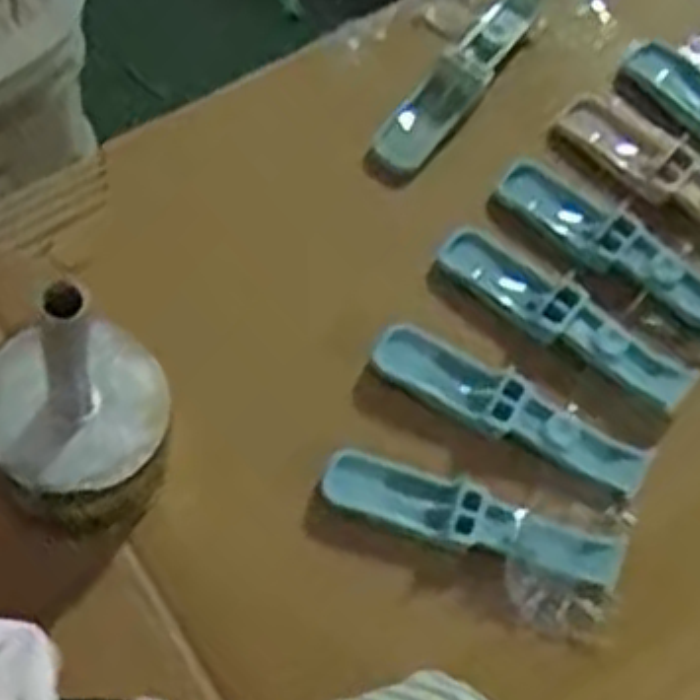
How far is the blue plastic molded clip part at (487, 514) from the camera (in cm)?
43.1
